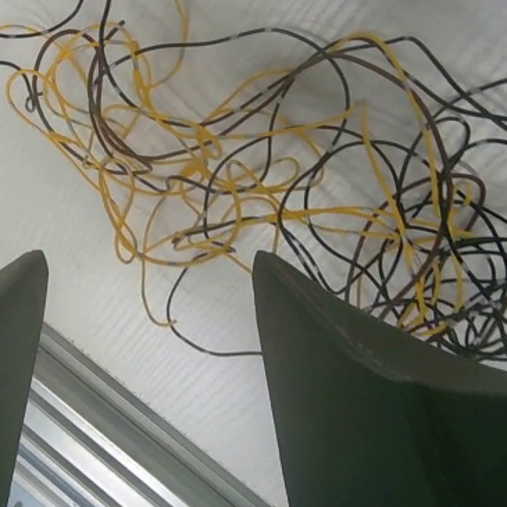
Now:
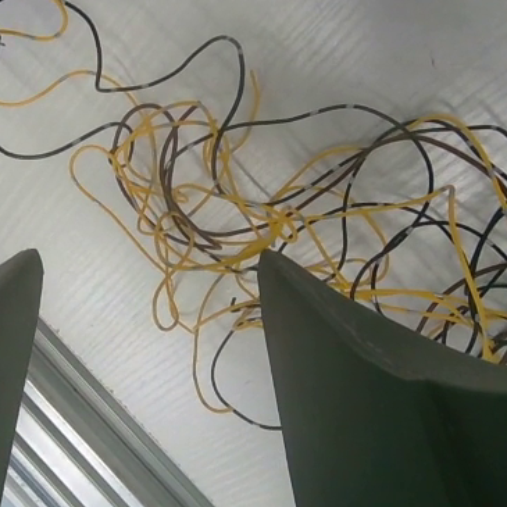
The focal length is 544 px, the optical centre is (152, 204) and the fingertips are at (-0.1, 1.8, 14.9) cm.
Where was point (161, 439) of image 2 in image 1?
[129, 380]
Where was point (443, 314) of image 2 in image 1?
[379, 233]
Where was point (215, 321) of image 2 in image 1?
[160, 247]
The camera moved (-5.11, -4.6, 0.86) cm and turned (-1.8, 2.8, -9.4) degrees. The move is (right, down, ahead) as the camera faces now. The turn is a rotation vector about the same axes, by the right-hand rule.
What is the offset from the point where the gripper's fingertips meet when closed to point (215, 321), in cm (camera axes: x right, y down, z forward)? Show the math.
Same point in image 1: (160, 247)
Lens distortion: small
With the camera's turn undone = (160, 247) rotated by (1.8, -2.8, 9.4) degrees = (128, 228)
Disparity in y = 228 - 321 = -93 px
Pixels from centre = 228 - 204 = 24 px
Depth = (focal length × move down - pixels from centre × move ahead) / disparity = (544 × (-4.6) - 24 × 0.86) / (-93) = (-2502.4 - 20.64) / (-93) = -2523.04 / (-93) = 27.1 cm
Right of the camera = (x - centre x) × depth / focal length = (215 - 152) × 27.1 / 544 = 3.1 cm
Down from the camera = (y - centre y) × depth / focal length = (321 - 204) × 27.1 / 544 = 5.8 cm
From the fingertips = (right, down, depth) - fingertips = (3.1, 5.8, 27.1) - (-0.1, 1.8, 14.9) = (3.2, 4.0, 12.2) cm
Would closing now pinch that exact spot? no
